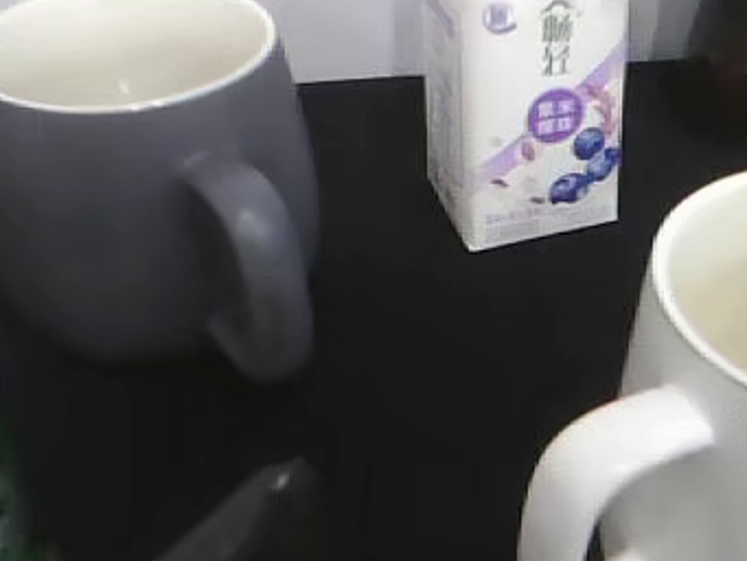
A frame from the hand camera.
Placing ten identical items end to end, which would make the longer row: ten of the black mug seen at column 143, row 145 or the handle seen at column 250, row 239? Return JSON. Answer: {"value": "the black mug"}
Claim one says the handle seen at column 250, row 239 is the smaller object; claim two says the black mug seen at column 143, row 145 is the smaller object. Which is right, claim two or claim one? Return JSON. Answer: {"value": "claim one"}
